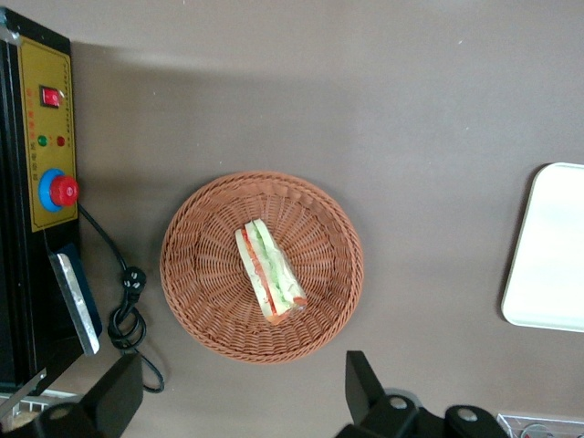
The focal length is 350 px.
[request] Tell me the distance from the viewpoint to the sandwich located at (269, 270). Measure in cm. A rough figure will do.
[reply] ~48 cm
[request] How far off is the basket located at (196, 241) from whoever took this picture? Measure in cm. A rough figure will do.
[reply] ~55 cm
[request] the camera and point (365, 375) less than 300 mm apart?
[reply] yes
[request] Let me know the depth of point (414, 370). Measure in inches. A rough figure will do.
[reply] ~24 in
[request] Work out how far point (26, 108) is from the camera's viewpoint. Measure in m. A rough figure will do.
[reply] ~0.41 m
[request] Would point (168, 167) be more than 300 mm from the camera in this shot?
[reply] yes
